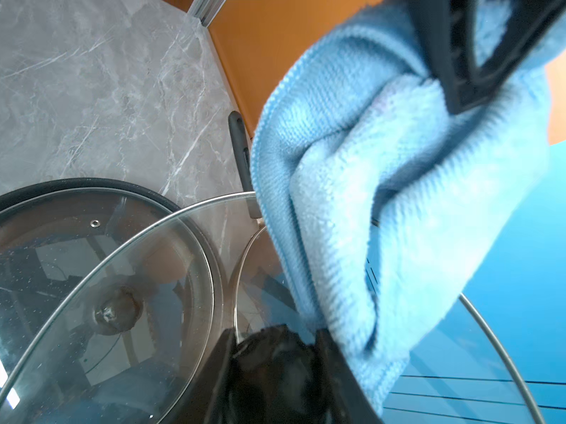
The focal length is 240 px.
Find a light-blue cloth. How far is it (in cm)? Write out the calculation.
Position in the image: (363, 147)
Edges: (291, 68), (508, 217)
Apparent size = sqrt((508 - 291)**2 + (217 - 68)**2) = 263 px
True size ~ 8.5 cm
Distance from the camera = focal length * true size / apparent size = 240 * 8.5 / 263 = 7.8 cm
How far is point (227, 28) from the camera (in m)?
0.618
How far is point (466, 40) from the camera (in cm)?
7.0
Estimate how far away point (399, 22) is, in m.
0.070
